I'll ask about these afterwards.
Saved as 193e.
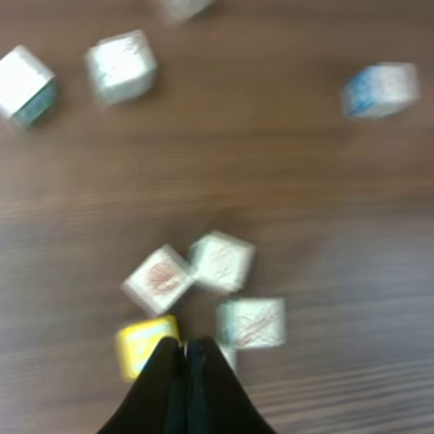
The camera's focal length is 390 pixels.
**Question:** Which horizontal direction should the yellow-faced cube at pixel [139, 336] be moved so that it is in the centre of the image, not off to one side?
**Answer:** Right

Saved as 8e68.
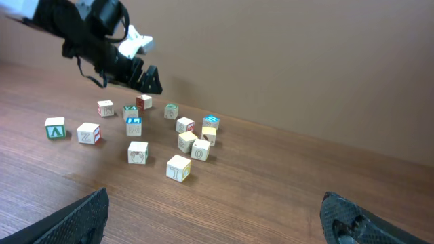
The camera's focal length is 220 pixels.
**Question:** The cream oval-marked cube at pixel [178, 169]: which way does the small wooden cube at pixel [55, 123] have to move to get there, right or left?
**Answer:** Right

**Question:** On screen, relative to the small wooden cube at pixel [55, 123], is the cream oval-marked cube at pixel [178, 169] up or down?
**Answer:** Down

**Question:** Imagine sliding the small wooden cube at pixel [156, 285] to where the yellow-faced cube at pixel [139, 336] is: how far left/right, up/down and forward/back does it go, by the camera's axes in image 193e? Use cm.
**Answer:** Left 0.9 centimetres, down 3.0 centimetres and back 0.7 centimetres

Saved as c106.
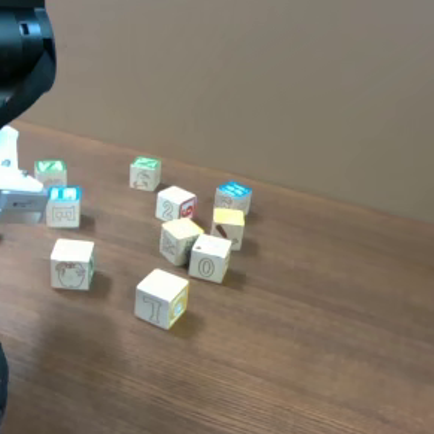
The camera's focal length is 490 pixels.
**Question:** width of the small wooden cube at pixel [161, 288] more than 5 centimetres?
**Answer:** No

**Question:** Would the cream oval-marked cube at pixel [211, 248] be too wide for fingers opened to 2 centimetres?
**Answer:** Yes

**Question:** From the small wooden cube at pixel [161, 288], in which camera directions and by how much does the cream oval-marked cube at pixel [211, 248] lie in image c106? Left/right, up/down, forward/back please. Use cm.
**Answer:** Right 3.3 centimetres, up 2.4 centimetres and forward 6.0 centimetres

